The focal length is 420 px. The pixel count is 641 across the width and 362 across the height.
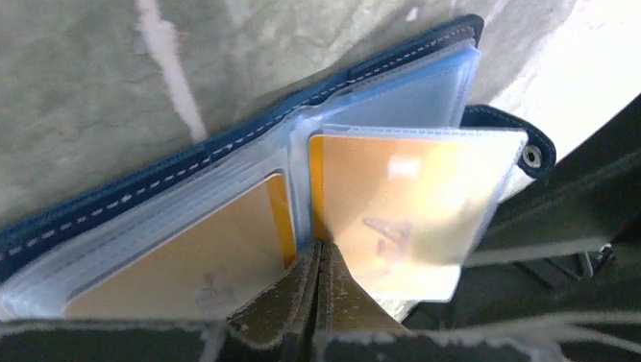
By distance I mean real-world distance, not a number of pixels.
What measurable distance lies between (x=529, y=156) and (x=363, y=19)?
0.272 feet

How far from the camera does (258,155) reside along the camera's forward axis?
0.341 feet

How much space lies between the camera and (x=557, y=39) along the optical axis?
20.2cm

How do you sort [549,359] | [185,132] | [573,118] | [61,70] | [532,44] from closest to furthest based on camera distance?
[549,359]
[61,70]
[185,132]
[532,44]
[573,118]

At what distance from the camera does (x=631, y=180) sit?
4.74 inches

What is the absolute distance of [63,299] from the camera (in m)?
0.085

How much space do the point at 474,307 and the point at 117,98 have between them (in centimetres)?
29.5

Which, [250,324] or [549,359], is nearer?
[549,359]

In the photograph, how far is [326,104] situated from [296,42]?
1.8cm

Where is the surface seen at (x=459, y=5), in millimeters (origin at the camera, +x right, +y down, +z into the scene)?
(44, -56, 132)

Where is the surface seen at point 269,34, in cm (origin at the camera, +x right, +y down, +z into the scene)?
(-1.1, -3.2, 9.3)

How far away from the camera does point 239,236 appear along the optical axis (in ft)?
0.356

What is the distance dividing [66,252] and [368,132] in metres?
0.073

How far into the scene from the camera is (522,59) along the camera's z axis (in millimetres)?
186

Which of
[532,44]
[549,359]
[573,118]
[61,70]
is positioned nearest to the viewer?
[549,359]

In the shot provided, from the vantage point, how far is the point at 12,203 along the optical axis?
0.077 meters

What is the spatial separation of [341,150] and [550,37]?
14.4 centimetres

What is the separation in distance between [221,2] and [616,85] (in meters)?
0.381

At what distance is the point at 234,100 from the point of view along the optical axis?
0.096 m

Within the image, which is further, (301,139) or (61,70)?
(301,139)

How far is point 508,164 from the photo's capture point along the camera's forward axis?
114 mm

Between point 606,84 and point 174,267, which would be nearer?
point 174,267

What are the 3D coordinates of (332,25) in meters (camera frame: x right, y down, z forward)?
(0.003, -0.038, 0.103)
